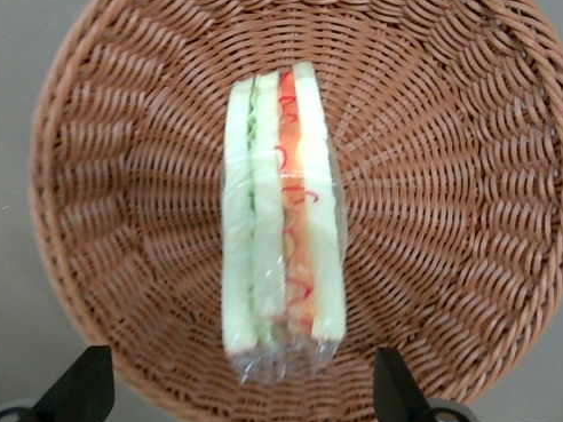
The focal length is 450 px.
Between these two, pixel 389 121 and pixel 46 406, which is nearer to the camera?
pixel 46 406

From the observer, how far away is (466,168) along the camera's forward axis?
0.870 feet

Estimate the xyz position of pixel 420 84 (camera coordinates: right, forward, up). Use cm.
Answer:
(8.0, 25.7, 7.4)

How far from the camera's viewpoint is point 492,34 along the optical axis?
218 millimetres

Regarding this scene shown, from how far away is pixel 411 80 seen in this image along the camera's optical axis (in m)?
0.258

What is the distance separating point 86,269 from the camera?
0.256 meters

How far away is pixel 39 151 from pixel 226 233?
0.401ft

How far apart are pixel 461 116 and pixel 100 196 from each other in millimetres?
220

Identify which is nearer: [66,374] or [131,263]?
[66,374]

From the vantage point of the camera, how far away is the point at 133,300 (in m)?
0.273

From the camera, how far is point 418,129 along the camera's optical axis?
259mm

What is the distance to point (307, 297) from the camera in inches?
6.71

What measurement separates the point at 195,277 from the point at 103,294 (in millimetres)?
56

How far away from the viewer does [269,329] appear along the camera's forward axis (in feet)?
0.546

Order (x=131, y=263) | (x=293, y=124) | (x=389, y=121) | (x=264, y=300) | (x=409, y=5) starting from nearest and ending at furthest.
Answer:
1. (x=264, y=300)
2. (x=293, y=124)
3. (x=409, y=5)
4. (x=389, y=121)
5. (x=131, y=263)

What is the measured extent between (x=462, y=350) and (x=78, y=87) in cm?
25.7

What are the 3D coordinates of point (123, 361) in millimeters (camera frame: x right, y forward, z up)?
(-91, 254, -87)

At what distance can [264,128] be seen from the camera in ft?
0.694

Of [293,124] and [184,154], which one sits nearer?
[293,124]

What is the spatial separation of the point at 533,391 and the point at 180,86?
0.310 meters

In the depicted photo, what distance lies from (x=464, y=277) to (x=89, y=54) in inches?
9.81

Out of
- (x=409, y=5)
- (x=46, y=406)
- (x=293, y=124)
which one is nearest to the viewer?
(x=46, y=406)

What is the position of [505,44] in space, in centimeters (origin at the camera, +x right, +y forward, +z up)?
(11.1, 21.8, 8.3)
